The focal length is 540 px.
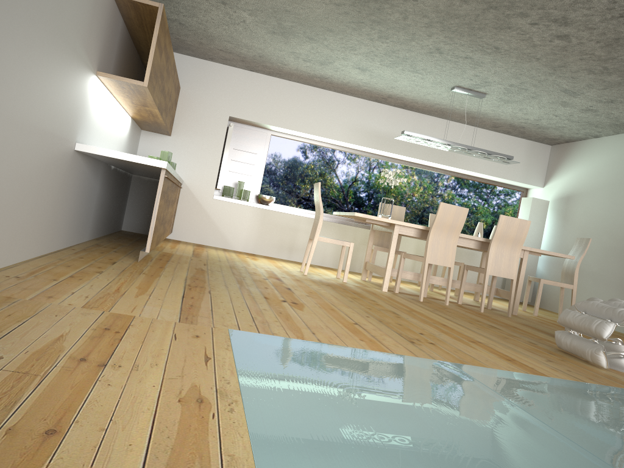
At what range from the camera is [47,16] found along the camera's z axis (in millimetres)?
2826

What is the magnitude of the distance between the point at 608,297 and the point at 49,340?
6621mm

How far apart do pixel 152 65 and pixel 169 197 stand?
1436 millimetres

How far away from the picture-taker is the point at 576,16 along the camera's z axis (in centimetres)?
403

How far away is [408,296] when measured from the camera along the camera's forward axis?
5.68m

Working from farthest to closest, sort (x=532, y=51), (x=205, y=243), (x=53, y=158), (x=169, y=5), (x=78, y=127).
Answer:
(x=205, y=243) → (x=169, y=5) → (x=532, y=51) → (x=78, y=127) → (x=53, y=158)

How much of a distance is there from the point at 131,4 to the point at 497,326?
3.95 m

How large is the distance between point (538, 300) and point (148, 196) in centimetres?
506

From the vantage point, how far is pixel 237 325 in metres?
2.58

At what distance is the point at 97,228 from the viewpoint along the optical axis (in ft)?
17.6

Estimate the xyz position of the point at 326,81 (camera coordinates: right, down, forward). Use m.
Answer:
(0.19, -1.81, 7.16)

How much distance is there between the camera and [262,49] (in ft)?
20.7

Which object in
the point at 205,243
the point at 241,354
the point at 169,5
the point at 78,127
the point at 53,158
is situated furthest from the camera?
the point at 205,243

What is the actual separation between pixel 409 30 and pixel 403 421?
405 centimetres

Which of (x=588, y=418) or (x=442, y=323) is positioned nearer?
(x=588, y=418)

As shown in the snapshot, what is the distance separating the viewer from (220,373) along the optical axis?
1789 millimetres

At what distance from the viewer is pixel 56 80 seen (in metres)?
3.18

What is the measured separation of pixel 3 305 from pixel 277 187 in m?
5.91

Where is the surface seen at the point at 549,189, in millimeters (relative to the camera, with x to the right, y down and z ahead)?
(3585, -423, 8159)

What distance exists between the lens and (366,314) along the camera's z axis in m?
3.80

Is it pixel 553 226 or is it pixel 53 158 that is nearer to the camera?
pixel 53 158

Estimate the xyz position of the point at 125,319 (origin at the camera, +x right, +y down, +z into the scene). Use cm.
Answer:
(-78, 43, 227)

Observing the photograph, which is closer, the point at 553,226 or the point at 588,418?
the point at 588,418
